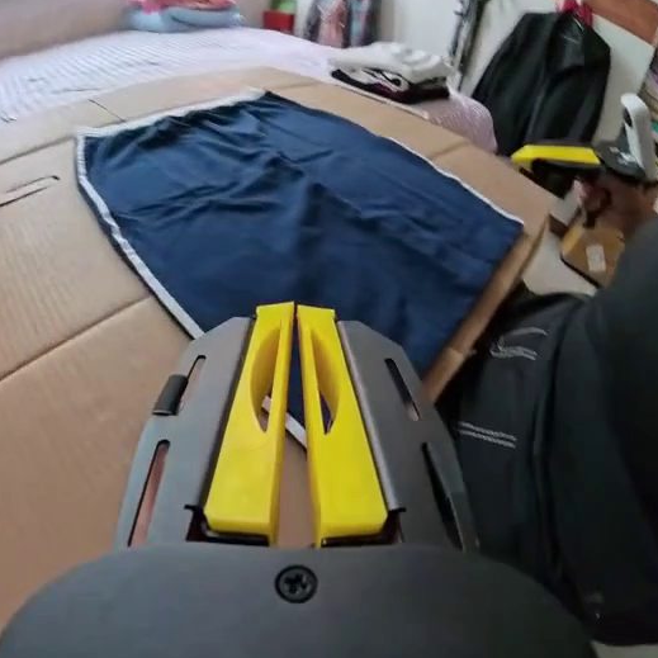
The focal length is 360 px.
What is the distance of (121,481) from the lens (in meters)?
0.228

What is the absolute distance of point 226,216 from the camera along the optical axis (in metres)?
0.442

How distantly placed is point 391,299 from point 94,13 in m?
2.748

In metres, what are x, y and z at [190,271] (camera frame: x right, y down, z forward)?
(-0.150, -0.062, 0.368)

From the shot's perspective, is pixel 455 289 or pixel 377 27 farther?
pixel 377 27

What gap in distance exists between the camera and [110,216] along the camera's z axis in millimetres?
394

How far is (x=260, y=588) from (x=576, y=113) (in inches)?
92.74

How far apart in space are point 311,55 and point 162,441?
192.5cm

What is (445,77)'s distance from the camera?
1.178m

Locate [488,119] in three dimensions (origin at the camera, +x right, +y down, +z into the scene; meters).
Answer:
(0.751, -0.926, 1.380)

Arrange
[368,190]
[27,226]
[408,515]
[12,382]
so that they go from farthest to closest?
[368,190] > [27,226] > [12,382] > [408,515]

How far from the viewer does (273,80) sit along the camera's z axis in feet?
3.156

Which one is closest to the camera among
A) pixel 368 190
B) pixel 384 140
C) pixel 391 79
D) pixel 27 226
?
pixel 27 226

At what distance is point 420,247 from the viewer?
48.3 cm

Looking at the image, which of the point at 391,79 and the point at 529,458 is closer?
the point at 529,458

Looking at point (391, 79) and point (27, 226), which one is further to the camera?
point (391, 79)

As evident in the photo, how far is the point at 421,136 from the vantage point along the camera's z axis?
2.674 ft

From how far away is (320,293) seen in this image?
38.9 cm

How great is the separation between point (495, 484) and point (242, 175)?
0.519 meters

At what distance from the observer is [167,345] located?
31.2 centimetres

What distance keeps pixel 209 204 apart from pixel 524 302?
46.7 centimetres

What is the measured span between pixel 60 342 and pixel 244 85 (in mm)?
944

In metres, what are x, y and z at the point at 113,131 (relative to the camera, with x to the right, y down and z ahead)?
(-0.405, -0.378, 0.536)
